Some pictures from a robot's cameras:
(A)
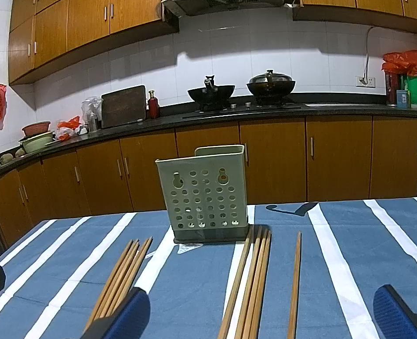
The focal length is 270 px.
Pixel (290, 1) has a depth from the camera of 1.75m.
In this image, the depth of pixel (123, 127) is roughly 1.97m.
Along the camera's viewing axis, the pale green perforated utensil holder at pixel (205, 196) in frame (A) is 0.42m out.
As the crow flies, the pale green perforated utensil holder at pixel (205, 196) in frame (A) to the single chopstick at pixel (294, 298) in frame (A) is 0.21m.
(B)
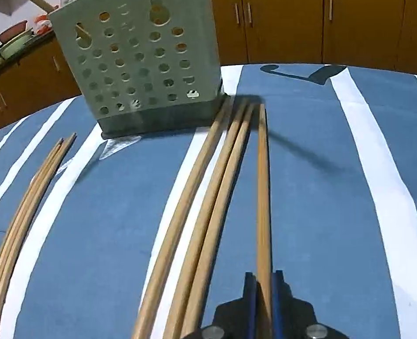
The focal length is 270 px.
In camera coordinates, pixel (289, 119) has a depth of 0.23m.
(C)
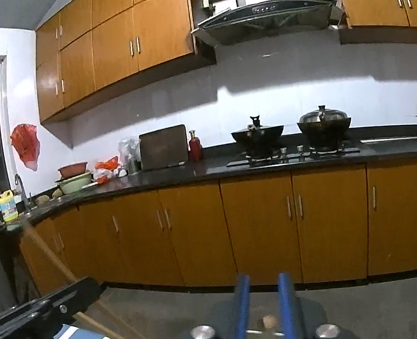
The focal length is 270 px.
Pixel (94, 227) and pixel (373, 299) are 1.92m apart.
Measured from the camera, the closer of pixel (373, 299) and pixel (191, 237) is pixel (373, 299).
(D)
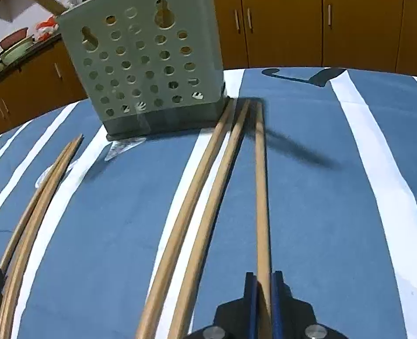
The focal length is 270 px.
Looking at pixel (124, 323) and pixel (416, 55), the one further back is pixel (416, 55).
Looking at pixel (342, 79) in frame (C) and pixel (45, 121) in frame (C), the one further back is pixel (45, 121) in frame (C).
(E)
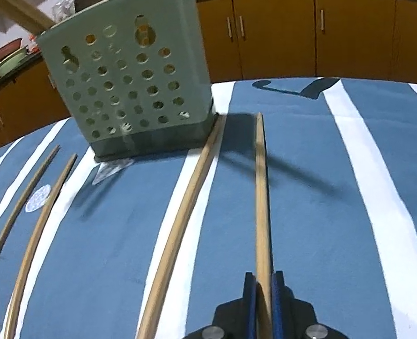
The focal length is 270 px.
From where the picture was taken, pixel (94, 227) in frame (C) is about 1.87m away.
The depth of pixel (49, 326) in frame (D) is 0.13m.
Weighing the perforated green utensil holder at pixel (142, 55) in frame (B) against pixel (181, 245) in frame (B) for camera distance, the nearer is pixel (181, 245) in frame (B).
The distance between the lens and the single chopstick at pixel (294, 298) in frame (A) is 0.27m.
